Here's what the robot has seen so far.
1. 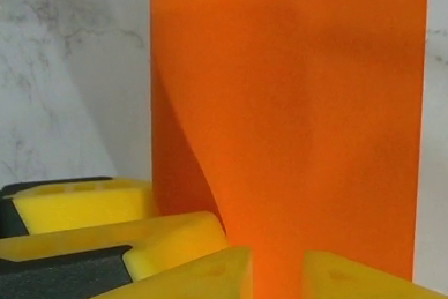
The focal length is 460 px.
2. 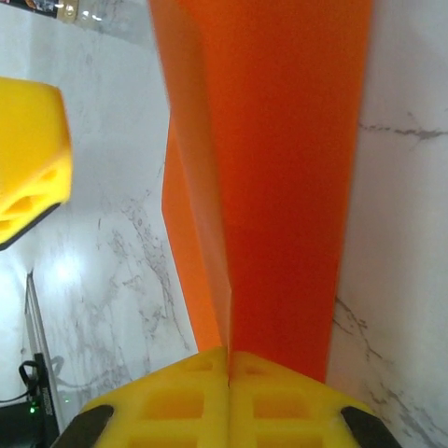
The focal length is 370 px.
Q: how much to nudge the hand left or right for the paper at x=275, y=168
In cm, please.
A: right 1.0 centimetres
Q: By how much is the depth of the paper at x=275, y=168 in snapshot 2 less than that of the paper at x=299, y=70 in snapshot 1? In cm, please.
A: 4.7 centimetres
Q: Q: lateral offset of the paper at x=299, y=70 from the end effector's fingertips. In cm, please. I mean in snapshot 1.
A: right 0.6 centimetres
